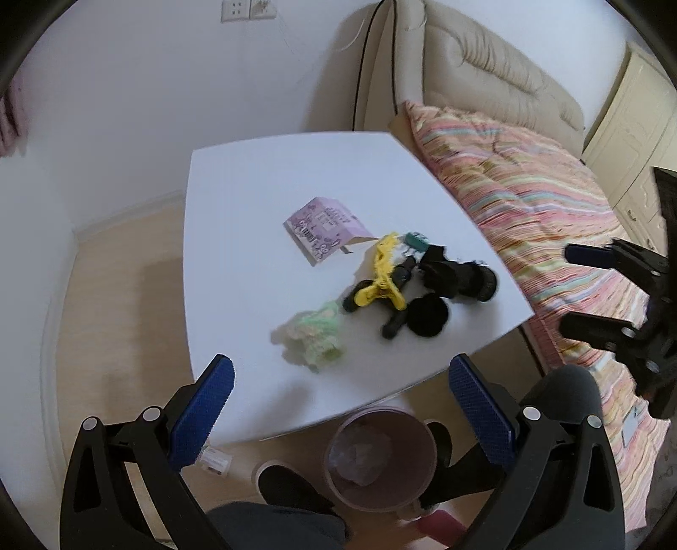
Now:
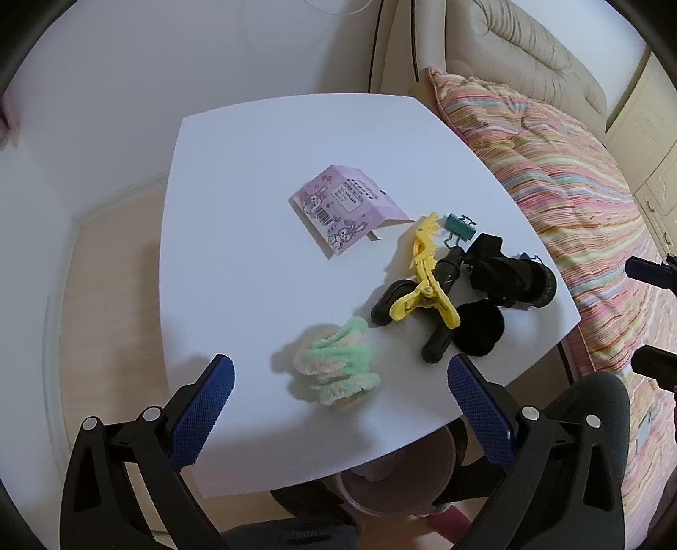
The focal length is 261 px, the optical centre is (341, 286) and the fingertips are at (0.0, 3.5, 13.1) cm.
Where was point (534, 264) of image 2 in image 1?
[477, 266]
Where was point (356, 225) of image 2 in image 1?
[332, 241]
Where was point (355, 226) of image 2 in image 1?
[332, 242]
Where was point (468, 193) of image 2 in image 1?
[427, 215]
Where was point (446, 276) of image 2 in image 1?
[400, 277]
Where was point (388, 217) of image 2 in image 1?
[356, 235]
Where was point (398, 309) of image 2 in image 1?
[361, 297]
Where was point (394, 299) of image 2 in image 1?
[358, 291]
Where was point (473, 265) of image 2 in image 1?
[424, 269]
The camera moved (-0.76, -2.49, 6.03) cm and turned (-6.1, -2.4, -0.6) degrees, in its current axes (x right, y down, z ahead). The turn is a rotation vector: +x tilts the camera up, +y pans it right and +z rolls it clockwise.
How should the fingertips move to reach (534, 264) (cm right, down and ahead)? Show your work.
In image 1: (477, 266)
Lens distortion: too large to triangulate
Depth by eye ~ 15.2 cm
Right of the camera ~ 14.1 cm
Down from the camera ~ -1.7 cm
From the fingertips = (right, down, depth) - fingertips = (14.1, -1.7, 15.2) - (0.0, 3.5, 13.1) = (14.1, -5.2, 2.1) cm
Between the fingers? no
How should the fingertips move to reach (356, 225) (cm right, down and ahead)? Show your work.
In image 1: (332, 241)
Lens distortion: small
With the camera's turn undone = (332, 241) rotated by (6.1, 2.4, 0.6) degrees = (343, 212)
Parallax in x = 343 - 356 = -13 px
Pixels from centre = 343 - 341 = 2 px
Depth = (focal length * move right - pixels from centre * move ahead) / parallax = (261 * (-0.76) - 2 * 6.03) / (-13) = (-198.36 - 12.06) / (-13) = -210.42 / (-13) = 16.2 cm
Right of the camera = (x - centre x) * depth / focal length = (356 - 341) * 16.2 / 261 = 0.9 cm
Down from the camera = (y - centre y) * depth / focal length = (225 - 286) * 16.2 / 261 = -3.8 cm
From the fingertips = (right, down, depth) - fingertips = (0.9, -3.8, 16.2) - (0.0, 3.5, 13.1) = (0.9, -7.3, 3.1) cm
Between the fingers? no
